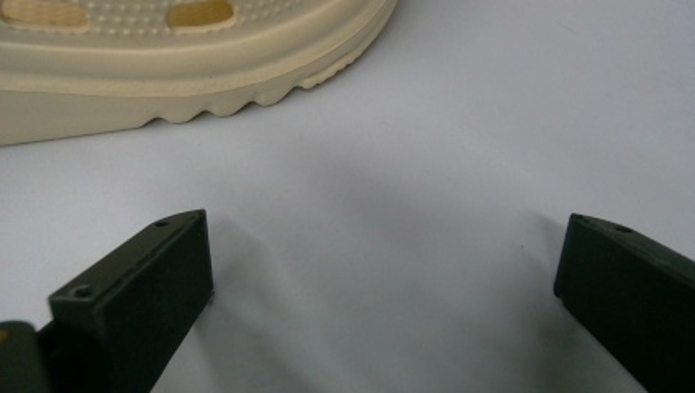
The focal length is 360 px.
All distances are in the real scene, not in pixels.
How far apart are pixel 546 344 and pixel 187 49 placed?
0.421 ft

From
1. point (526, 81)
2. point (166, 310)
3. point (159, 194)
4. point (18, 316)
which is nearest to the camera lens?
point (166, 310)

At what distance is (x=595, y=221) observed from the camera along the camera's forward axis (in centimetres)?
7.6

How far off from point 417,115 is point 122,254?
0.098 metres

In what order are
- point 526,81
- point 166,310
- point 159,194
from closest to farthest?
point 166,310 → point 159,194 → point 526,81

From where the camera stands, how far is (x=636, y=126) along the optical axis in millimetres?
124

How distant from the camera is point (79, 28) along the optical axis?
9.3 cm

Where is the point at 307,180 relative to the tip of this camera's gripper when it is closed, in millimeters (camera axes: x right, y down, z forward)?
(-22, -12, 2)

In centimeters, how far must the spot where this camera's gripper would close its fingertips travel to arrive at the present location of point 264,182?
3.7

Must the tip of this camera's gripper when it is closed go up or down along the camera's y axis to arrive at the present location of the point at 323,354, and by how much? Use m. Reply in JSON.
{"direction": "down", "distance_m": 0.035}

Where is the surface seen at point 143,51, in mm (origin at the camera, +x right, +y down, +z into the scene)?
(-57, -41, 99)

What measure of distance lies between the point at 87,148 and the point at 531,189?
147mm

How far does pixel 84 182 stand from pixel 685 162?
197 mm

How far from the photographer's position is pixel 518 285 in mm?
100

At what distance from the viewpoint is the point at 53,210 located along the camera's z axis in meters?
0.110

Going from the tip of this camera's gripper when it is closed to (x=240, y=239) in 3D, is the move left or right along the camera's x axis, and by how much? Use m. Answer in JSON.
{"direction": "left", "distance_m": 0.041}

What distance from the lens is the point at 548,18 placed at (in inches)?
5.80

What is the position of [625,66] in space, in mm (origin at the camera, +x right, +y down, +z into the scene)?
(107, -50, 136)

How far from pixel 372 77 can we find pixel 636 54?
10.4 cm

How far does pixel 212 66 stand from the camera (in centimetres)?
10.7

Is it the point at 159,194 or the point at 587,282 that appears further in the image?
the point at 159,194

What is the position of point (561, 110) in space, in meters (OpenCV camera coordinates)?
(0.077, -0.031, 0.127)

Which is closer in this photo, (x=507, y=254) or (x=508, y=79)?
(x=507, y=254)

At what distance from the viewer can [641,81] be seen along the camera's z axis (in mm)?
133

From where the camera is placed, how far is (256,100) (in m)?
0.122

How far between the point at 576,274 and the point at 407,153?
60 millimetres
